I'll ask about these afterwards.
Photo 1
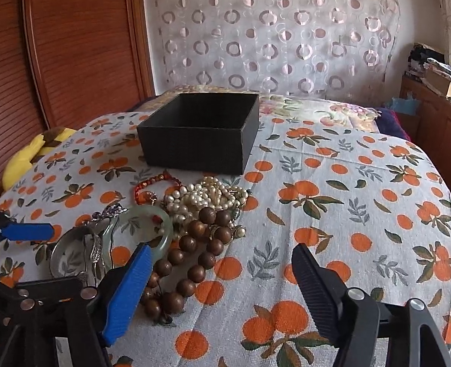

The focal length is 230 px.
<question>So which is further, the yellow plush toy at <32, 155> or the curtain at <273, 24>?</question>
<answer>curtain</answer>
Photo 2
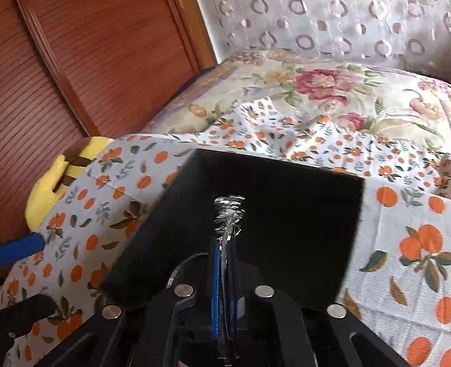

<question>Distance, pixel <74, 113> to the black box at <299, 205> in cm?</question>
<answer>85.7</answer>
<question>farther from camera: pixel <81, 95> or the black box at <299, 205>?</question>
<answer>pixel <81, 95></answer>
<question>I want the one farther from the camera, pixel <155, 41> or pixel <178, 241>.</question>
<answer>pixel <155, 41></answer>
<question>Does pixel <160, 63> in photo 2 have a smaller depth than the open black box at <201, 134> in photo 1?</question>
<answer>no</answer>
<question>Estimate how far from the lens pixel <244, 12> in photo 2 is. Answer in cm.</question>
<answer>157.5</answer>
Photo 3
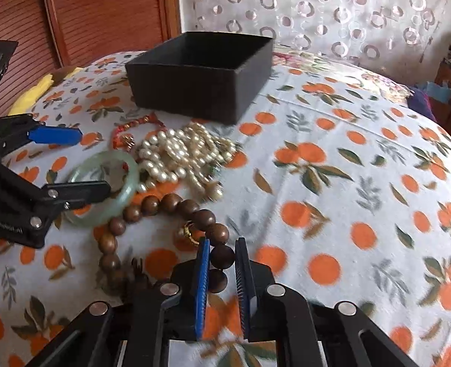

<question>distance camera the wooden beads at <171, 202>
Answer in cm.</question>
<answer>14.7</answer>
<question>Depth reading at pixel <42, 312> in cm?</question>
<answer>10.1</answer>
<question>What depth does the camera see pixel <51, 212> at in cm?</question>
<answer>10.8</answer>
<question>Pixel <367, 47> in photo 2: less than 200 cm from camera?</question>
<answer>yes</answer>
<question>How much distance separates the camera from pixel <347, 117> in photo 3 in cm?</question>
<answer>22.5</answer>
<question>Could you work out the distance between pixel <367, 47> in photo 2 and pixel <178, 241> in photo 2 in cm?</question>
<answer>192.6</answer>
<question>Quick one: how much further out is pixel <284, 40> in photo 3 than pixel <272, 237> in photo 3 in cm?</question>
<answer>157.9</answer>
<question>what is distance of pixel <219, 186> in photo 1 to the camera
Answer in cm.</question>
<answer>23.0</answer>
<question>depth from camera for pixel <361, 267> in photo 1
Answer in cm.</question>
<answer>15.5</answer>
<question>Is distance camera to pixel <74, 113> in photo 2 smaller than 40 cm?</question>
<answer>no</answer>
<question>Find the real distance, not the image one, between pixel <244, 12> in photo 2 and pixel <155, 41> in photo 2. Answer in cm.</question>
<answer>113.8</answer>
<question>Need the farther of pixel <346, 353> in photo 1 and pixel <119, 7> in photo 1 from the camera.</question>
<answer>pixel <119, 7> in photo 1</answer>
